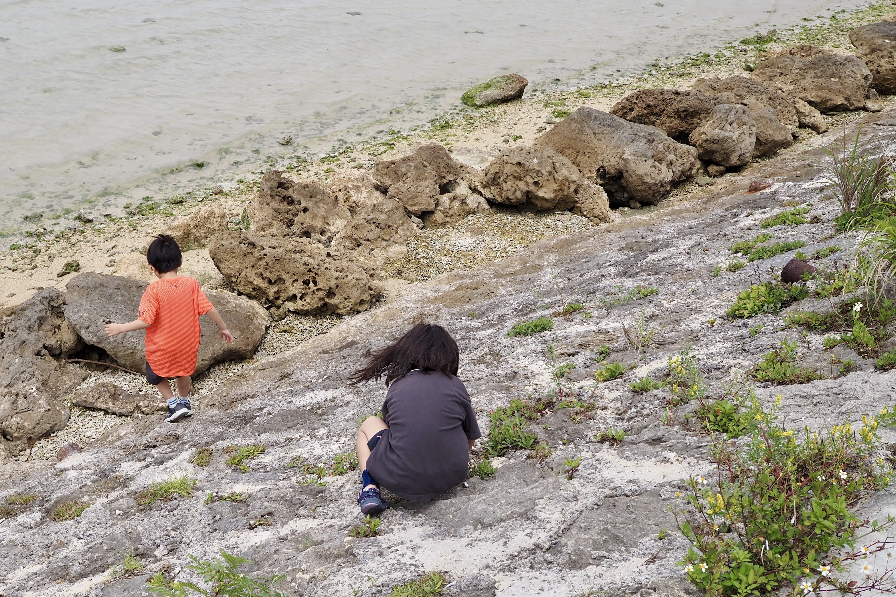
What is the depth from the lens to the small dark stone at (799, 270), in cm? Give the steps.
Edges: (781, 280), (813, 265)
Real size across the view ≈ 26.5 cm
Apparent size = √((813 - 781)² + (280 - 265)²) = 35 px
Focal length ≈ 770 px
Depth = focal length × real size / apparent size = 770 × 26.5 / 35 = 583.0 cm
